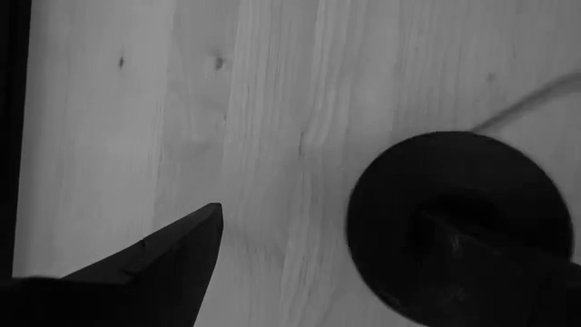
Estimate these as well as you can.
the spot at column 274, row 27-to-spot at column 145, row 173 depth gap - 29 millimetres
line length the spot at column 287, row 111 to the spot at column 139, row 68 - 103 millimetres
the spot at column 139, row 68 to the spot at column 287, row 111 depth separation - 29 millimetres
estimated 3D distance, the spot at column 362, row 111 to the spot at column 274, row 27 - 65 millimetres
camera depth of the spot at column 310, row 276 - 154 millimetres
